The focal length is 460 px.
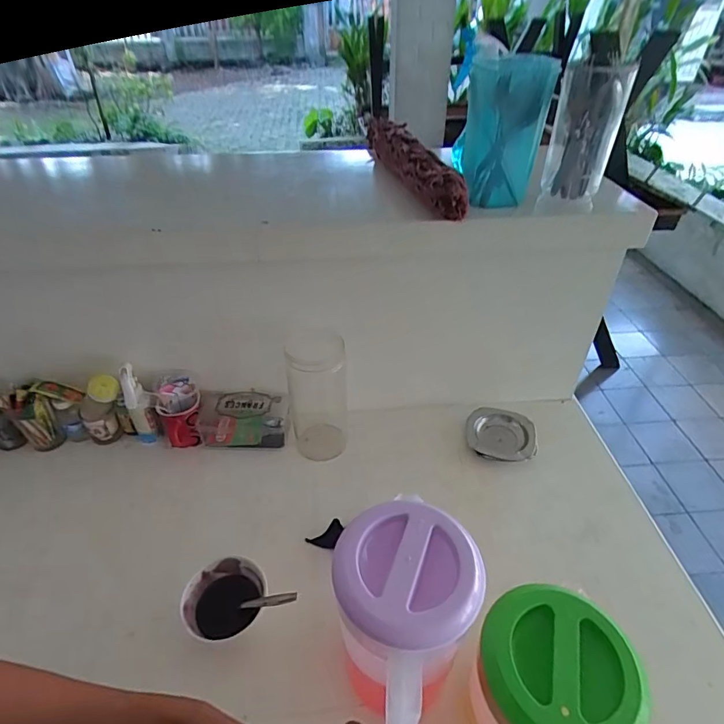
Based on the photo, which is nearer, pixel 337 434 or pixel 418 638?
pixel 418 638

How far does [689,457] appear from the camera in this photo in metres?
1.84

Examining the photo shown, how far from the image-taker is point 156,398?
725 millimetres

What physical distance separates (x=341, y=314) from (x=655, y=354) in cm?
235.6

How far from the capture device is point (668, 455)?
6.082ft

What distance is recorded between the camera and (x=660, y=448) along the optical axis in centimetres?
189.1

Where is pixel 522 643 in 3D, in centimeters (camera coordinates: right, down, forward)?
(14.5, 25.5, 41.6)

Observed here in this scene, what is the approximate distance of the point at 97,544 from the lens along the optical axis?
661 millimetres

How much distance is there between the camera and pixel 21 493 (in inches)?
29.64

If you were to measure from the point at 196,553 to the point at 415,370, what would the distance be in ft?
1.63

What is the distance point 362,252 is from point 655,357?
2.41 meters

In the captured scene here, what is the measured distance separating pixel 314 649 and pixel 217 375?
43.6cm

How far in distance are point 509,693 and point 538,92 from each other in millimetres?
656

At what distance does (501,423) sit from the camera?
0.82m

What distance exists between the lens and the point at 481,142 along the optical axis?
24.86 inches

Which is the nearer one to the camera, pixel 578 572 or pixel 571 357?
pixel 578 572

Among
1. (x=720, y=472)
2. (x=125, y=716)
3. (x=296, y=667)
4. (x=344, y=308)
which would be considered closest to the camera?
(x=125, y=716)

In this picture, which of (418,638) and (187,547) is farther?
(187,547)

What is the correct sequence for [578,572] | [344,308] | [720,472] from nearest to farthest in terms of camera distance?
[578,572] → [344,308] → [720,472]

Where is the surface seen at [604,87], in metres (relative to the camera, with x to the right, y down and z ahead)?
(0.310, -0.351, 0.587)

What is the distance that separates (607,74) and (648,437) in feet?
5.80

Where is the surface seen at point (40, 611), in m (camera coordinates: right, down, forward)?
(-0.409, 0.318, 0.585)

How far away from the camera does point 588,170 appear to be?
25.61 inches
